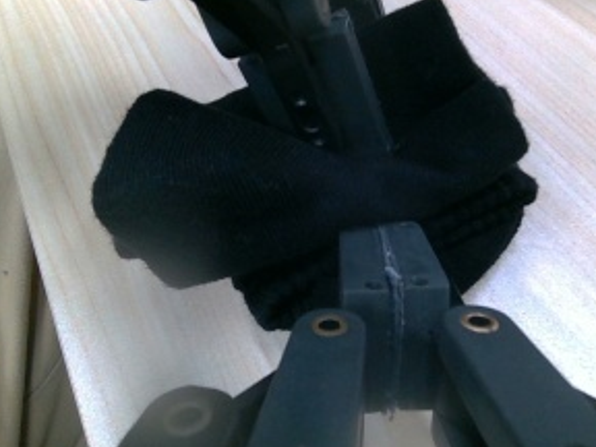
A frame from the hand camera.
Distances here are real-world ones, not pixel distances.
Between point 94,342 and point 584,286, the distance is 136 millimetres.
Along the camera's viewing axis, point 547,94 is 134 millimetres out.
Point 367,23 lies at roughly 110 millimetres from the camera.
